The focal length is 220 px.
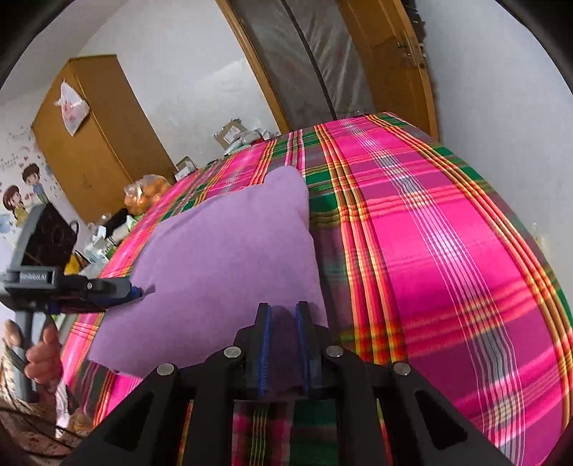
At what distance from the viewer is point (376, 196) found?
0.243 m

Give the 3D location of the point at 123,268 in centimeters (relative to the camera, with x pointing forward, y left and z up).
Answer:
(36.0, 32.8, -3.5)

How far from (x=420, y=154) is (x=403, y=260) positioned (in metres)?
0.242

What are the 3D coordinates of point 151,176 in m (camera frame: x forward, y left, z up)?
(1.042, 0.765, 0.434)

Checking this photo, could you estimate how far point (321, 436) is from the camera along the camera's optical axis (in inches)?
3.67

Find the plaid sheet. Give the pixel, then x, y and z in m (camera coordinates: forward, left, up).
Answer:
(430, 251), at (0.161, -0.127, 0.000)

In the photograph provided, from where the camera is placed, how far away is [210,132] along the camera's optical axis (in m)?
1.469

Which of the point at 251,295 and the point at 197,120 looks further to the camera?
the point at 197,120

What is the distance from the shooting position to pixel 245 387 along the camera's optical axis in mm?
66

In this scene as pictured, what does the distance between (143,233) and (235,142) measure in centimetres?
115.8

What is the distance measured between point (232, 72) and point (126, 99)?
856mm

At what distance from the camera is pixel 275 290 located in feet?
0.455

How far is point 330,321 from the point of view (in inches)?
6.02

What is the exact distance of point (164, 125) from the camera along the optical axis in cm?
139.2

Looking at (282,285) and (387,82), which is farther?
(387,82)

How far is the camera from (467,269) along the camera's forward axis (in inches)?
5.23

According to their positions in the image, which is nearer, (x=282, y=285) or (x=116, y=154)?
(x=282, y=285)

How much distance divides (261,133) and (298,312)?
5.054 feet

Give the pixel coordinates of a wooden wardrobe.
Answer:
(93, 143)
